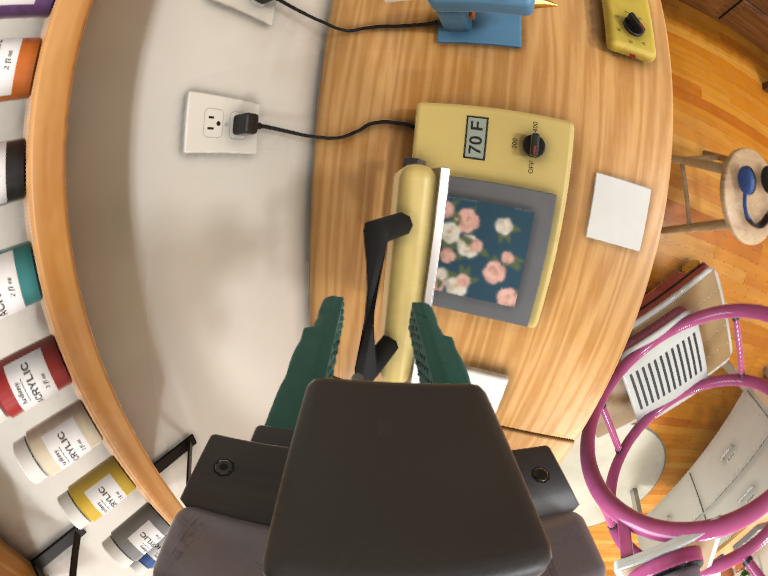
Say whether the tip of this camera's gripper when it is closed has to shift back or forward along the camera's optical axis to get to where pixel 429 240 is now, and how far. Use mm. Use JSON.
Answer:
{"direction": "forward", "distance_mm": 34}

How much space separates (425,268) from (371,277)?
0.184ft

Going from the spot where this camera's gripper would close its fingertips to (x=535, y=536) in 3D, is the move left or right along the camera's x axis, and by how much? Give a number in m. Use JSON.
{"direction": "right", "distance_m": 0.021}

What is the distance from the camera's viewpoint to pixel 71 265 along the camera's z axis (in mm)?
83

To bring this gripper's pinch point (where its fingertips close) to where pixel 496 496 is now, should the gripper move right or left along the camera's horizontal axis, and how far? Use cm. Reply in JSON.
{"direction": "right", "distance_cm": 1.7}

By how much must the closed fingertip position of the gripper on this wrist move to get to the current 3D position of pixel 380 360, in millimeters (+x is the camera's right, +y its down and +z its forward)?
(2, 34, 28)

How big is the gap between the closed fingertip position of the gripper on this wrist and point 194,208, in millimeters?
263

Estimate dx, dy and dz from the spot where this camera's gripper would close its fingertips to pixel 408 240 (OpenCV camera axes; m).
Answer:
(0.020, -0.045, 0.025)

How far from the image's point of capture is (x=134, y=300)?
0.236 meters

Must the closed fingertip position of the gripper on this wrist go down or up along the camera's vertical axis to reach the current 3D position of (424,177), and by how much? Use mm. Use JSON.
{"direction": "up", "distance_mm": 83}

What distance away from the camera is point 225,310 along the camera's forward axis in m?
0.368

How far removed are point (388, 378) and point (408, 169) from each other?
15.6 centimetres

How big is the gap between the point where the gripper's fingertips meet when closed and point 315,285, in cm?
38.8

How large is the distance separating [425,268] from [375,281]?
2.17 inches

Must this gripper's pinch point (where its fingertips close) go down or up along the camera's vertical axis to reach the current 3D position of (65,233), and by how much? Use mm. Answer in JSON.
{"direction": "up", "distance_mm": 38}

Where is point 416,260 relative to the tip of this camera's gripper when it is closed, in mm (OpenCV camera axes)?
(25, -32, 30)

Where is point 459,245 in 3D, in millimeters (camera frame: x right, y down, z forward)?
(92, -52, 357)

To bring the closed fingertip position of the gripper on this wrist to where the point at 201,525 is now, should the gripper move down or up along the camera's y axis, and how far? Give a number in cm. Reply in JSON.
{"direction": "down", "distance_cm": 2.7}

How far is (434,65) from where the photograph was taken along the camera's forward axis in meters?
0.346

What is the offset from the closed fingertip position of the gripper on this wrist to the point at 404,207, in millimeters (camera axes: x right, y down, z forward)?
(17, -65, 19)
